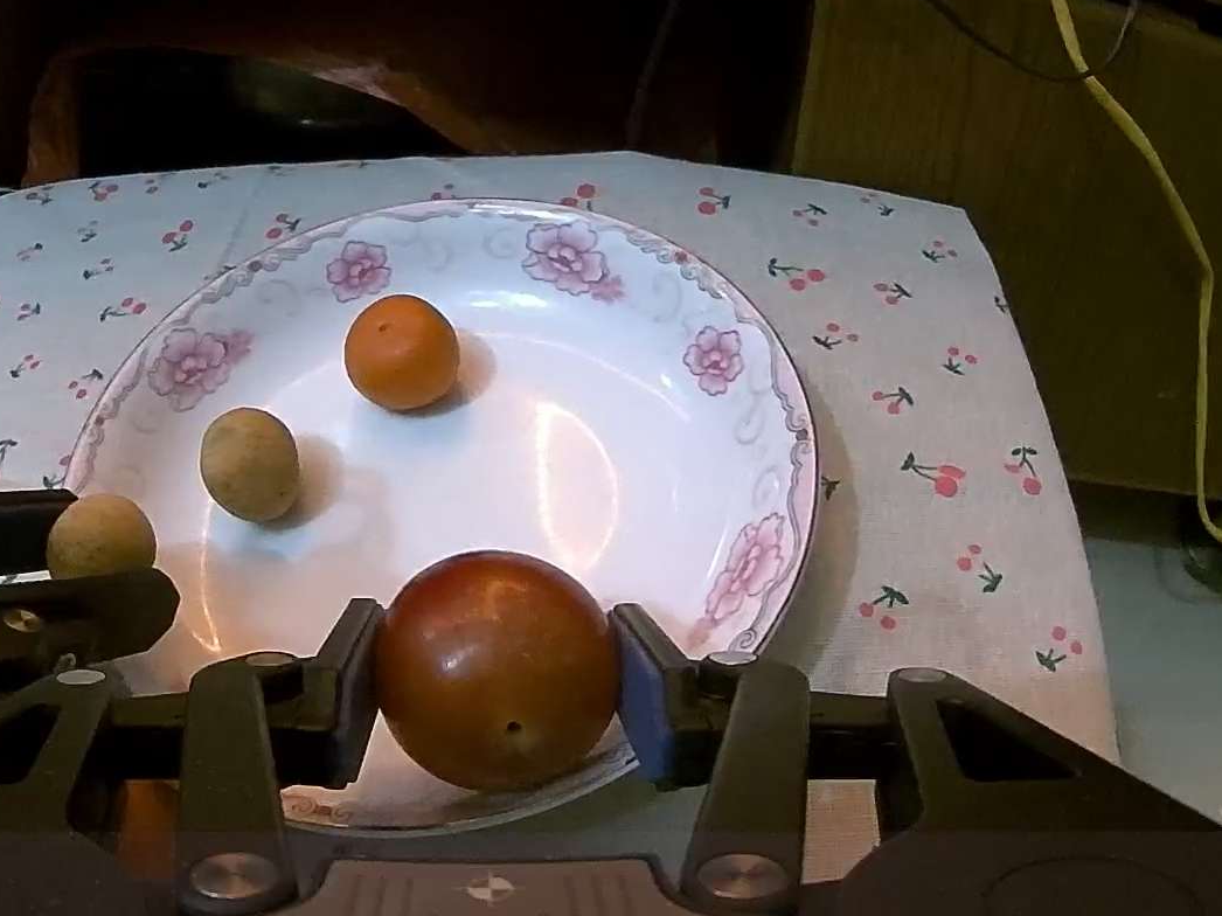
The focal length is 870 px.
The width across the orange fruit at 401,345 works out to 1.2 inches.
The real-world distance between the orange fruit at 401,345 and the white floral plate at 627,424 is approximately 2.5 inches.
